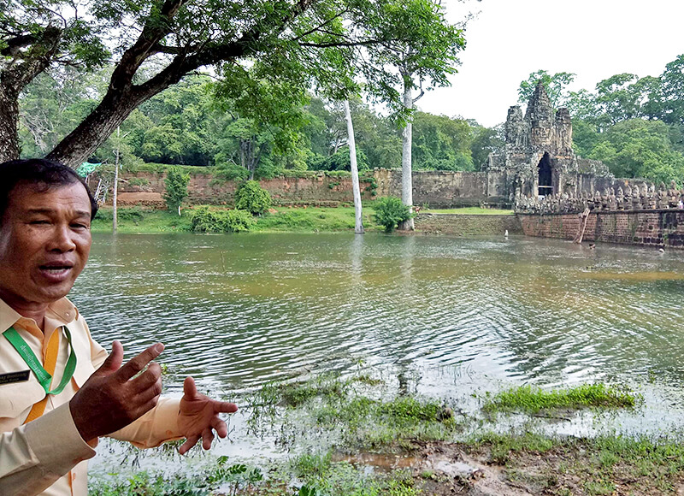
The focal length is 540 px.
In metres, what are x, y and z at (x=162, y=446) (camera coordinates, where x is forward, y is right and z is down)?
(3.58, -1.19, 1.32)

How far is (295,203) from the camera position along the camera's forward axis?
40.5m

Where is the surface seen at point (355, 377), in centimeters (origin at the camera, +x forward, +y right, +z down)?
(534, 13, 128)

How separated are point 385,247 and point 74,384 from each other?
2038 cm

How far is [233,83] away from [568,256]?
15193 mm

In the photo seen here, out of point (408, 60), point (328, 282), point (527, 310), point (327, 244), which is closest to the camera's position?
point (408, 60)

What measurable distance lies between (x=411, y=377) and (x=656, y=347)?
11.1 feet

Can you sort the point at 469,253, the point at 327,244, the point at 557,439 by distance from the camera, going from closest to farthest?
1. the point at 557,439
2. the point at 469,253
3. the point at 327,244

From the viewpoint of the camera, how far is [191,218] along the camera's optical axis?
3331 cm

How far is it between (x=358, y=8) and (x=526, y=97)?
180 ft

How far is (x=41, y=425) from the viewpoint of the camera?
1.14 meters

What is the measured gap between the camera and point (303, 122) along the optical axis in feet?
23.9

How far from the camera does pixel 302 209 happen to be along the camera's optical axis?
3925cm

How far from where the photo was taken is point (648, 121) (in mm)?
46688

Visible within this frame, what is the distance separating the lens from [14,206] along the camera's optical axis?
4.60 feet

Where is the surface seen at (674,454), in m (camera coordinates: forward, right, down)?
(3.42, 2.10, 1.31)

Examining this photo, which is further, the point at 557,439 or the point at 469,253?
the point at 469,253

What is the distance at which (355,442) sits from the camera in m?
3.70

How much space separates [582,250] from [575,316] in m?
14.4

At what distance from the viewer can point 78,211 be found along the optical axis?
146cm

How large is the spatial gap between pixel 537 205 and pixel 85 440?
34.2 meters

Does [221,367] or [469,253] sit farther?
[469,253]
